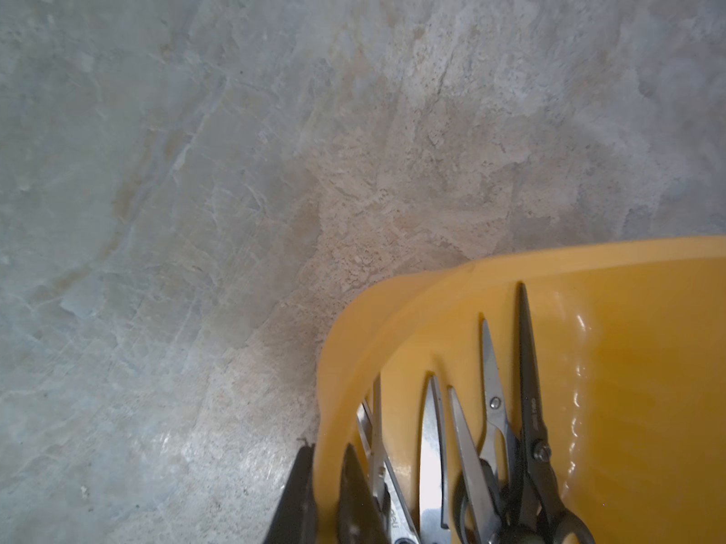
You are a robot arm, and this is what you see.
Estimate the camera's range to the surface at (377, 391). (in centimetres) Just the number.
13.9
Which is at a greater distance from the camera, the surface at (300, 22) or the surface at (43, 245)?
surface at (300, 22)
How far is the surface at (370, 55) from where the picture was taken, in centimetres? Just the number.
13.8
Can you measure the surface at (327, 278) to the surface at (387, 183), in centimetres? Just the number.
4.9
From this vantage point, how far off is the surface at (387, 183), in centimetres? Just the number.
14.3
